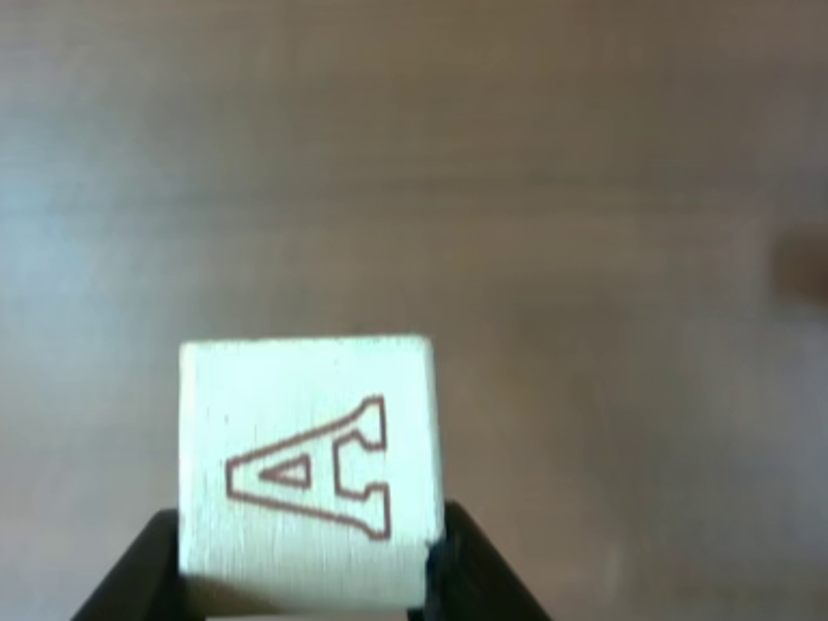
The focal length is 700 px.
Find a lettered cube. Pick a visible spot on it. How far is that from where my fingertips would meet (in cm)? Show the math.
Where the fingertips would meet: pixel (310, 544), depth ≈ 9.5 cm
Lettered cube: pixel (313, 473), depth ≈ 8.5 cm
Ahead = object depth - fingertip depth = 8.5 - 9.5 = -1.0 cm
Right of the fingertips ≈ 0.1 cm
Down from the fingertips ≈ -1.2 cm
Straight-line distance = sqrt(ahead^2 + right^2 + down^2) = sqrt((-1.0)^2 + 0.1^2 + (-1.2)^2) = 1.6 cm
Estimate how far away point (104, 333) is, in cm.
28.0
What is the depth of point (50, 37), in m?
0.278
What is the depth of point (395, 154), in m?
0.268
